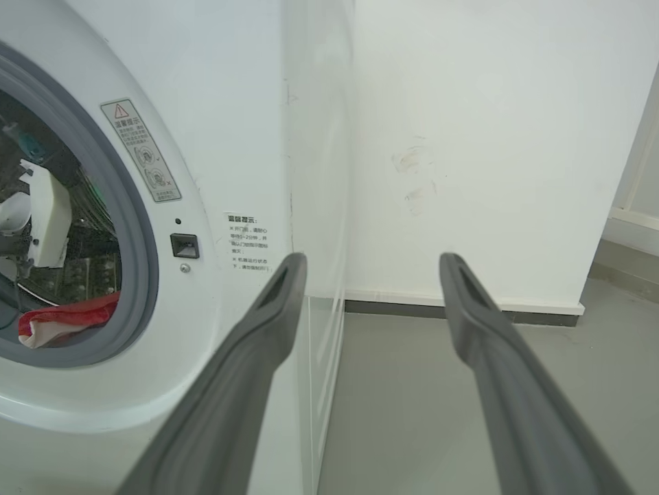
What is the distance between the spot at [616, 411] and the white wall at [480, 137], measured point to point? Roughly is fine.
It's about 0.71 m.
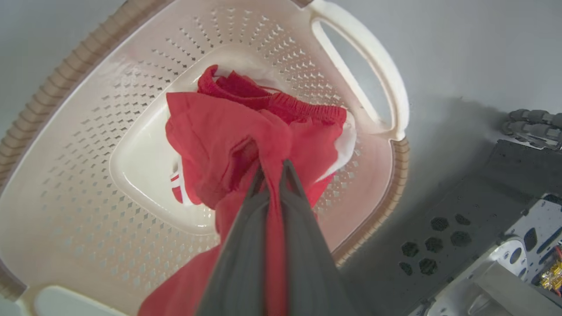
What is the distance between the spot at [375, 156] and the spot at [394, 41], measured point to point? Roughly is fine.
It's about 0.20 m.
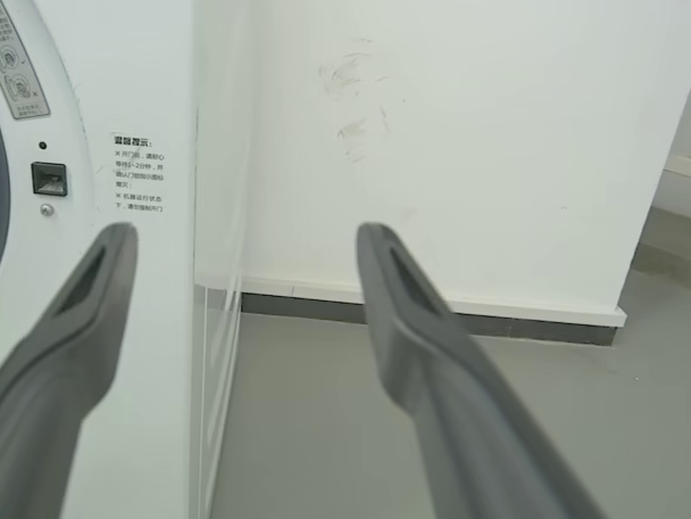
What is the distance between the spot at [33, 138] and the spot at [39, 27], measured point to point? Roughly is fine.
It's about 0.07 m.
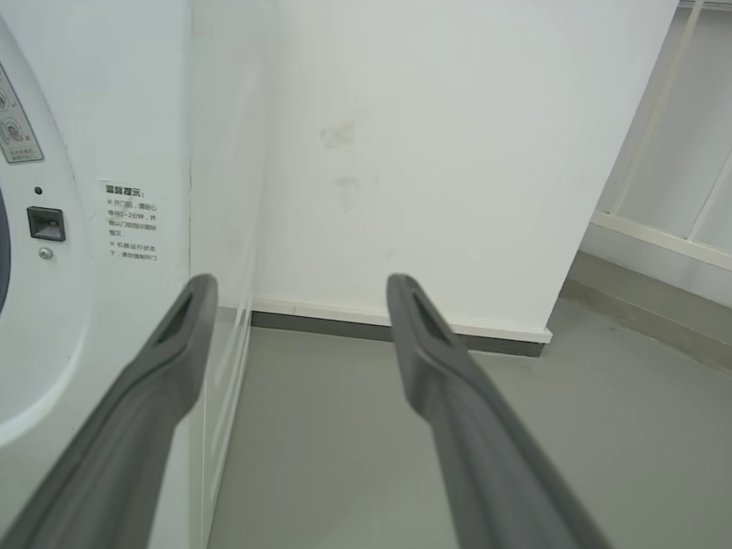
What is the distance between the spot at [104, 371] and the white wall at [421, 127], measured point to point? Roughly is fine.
It's about 0.74 m.
